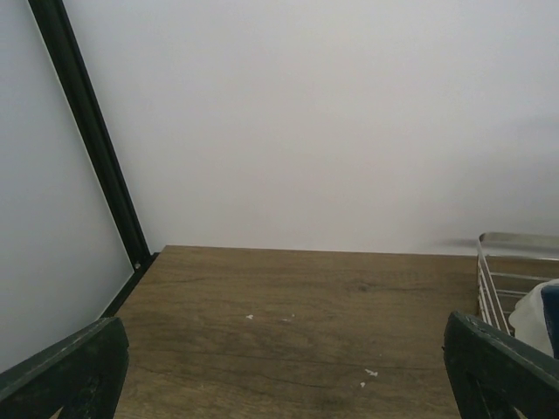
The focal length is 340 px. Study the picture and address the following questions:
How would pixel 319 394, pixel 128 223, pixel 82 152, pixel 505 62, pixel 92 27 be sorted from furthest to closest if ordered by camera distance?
pixel 128 223 → pixel 82 152 → pixel 92 27 → pixel 505 62 → pixel 319 394

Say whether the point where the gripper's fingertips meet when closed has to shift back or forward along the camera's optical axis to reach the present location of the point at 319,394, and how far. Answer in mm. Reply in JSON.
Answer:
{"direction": "forward", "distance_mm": 298}

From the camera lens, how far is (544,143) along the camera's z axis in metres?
0.468

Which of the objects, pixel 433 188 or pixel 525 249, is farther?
pixel 525 249

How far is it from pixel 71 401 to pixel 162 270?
22.01 inches

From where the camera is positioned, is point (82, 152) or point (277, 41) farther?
point (82, 152)

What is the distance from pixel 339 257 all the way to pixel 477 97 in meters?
0.321

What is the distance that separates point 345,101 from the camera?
0.480m

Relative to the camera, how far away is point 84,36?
487 millimetres

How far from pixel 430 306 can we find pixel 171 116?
19.00 inches

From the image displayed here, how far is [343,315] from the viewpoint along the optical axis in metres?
0.489

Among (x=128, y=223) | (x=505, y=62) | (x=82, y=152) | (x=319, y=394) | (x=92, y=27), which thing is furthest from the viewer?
(x=128, y=223)

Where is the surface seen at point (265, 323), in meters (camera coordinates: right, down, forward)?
(-0.026, 0.159, 0.489)

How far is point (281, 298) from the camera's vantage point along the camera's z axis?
53.0cm

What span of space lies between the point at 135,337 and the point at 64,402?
1.532 ft

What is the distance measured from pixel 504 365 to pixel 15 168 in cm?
54.0

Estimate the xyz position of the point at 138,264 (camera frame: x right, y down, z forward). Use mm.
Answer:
(-290, 103, 682)

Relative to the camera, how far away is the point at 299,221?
1.964 feet

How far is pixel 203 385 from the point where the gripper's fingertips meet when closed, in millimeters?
376

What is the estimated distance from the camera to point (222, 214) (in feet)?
2.022

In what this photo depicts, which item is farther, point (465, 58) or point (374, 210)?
point (374, 210)

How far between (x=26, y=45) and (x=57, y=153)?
0.466 ft

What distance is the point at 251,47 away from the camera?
460 millimetres

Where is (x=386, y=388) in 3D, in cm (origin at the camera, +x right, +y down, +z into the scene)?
(12.0, 20.3, 39.3)

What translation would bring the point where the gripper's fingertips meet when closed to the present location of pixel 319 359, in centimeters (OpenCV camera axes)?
(4.5, 15.1, 33.7)

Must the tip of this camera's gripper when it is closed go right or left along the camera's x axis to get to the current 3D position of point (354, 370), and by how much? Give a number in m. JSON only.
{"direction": "right", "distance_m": 0.086}

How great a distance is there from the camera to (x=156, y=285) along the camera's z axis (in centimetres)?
57.4
